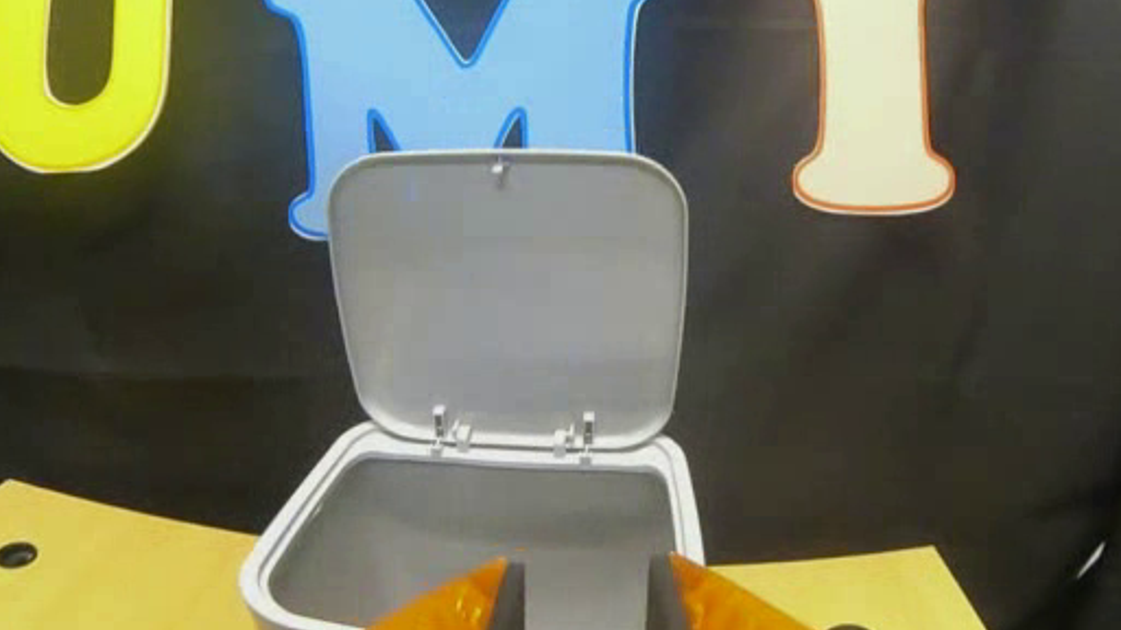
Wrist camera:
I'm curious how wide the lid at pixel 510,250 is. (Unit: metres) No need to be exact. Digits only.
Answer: 0.19
